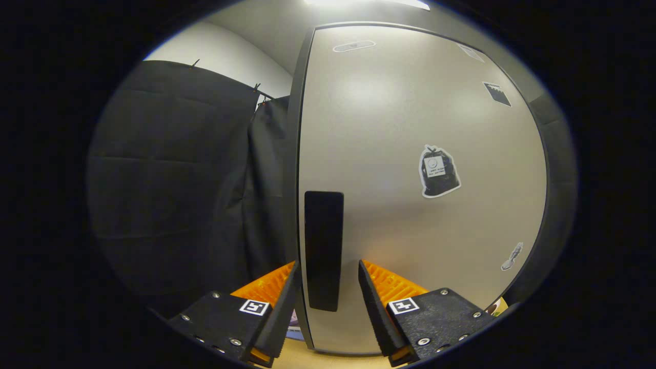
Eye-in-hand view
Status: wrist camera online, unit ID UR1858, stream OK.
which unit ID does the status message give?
The unit ID is UR1858.
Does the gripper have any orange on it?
Yes, on both fingers.
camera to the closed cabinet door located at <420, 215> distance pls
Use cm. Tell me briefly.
I'd estimate 13.4 centimeters.
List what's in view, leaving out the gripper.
I can see a pale door with a black handle, several stickers on the door, black curtains and a ceiling light.
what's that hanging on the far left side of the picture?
It's a black curtain.
